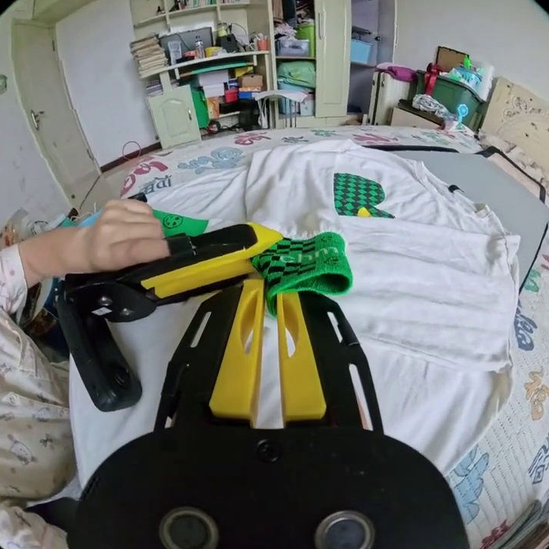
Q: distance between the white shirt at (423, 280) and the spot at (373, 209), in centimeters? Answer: 18.7 centimeters
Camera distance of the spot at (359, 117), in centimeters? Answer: 267.4 centimeters
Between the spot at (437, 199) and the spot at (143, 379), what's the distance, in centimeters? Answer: 67.6 centimeters
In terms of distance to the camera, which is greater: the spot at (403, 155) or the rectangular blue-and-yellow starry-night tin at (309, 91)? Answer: Not visible
